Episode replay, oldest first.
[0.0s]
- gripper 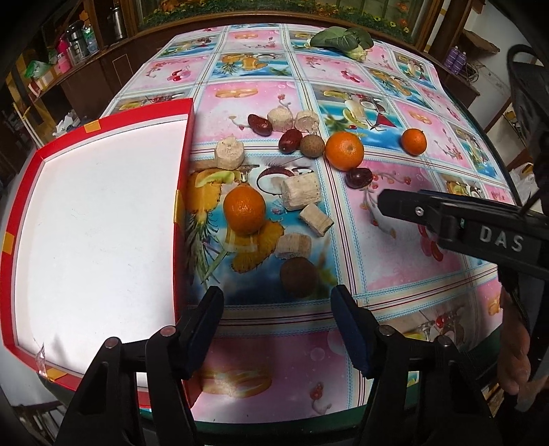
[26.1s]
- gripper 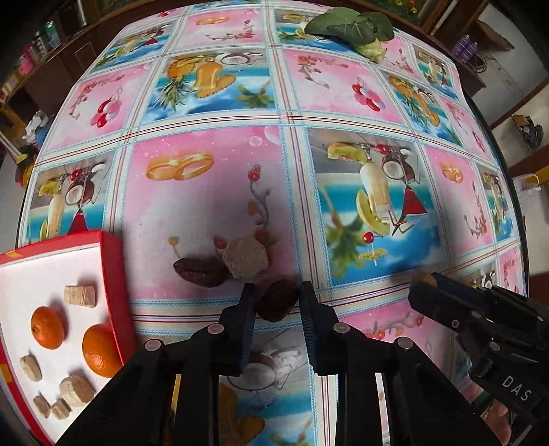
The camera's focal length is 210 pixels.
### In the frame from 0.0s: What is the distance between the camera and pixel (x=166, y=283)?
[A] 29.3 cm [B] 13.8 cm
B

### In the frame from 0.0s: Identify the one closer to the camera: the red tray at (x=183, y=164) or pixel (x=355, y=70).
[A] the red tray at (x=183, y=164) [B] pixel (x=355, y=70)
A

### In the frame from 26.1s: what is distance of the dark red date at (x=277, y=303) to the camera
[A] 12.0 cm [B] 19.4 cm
A

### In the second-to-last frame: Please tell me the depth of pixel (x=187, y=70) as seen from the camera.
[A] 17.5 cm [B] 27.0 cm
B

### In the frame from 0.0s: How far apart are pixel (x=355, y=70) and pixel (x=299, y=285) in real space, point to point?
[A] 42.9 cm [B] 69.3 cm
A

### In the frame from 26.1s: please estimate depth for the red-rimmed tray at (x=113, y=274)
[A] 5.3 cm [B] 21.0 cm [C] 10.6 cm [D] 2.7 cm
C

